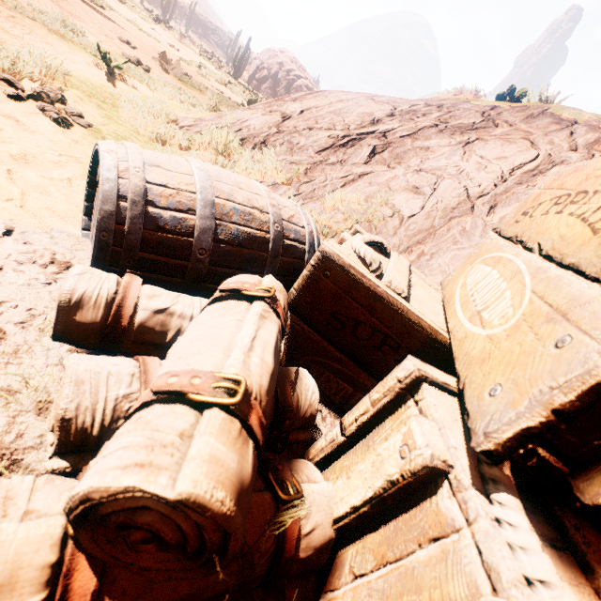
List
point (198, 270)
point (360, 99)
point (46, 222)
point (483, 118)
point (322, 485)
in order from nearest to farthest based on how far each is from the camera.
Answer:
point (322, 485), point (198, 270), point (46, 222), point (483, 118), point (360, 99)

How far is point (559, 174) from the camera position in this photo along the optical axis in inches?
41.1

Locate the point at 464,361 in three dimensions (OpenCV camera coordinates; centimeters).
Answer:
(38, 14, 70)

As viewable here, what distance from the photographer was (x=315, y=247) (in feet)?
5.33

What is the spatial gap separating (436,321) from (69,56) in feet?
20.0

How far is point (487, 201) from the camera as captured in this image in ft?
9.25

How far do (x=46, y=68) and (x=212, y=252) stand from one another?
3.53 meters

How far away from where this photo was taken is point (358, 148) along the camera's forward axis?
337 cm

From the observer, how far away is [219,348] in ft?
1.97

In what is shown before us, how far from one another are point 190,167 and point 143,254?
42cm

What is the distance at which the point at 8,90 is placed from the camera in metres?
2.43

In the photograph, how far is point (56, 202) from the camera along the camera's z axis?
1604mm

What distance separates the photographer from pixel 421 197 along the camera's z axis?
2883mm

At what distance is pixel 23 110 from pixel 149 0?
7199 cm

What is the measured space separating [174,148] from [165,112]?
2.73 feet

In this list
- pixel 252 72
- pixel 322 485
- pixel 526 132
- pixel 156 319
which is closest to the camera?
pixel 322 485

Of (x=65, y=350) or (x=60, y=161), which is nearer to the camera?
(x=65, y=350)

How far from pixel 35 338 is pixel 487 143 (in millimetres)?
4080

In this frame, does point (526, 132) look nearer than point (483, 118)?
Yes

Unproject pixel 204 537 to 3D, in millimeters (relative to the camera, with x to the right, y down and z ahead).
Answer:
(-125, 308, 390)

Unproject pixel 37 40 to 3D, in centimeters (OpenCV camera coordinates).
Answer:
(-356, -351, 406)

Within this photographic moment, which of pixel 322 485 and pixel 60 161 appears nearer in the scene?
pixel 322 485

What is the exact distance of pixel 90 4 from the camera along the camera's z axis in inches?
406
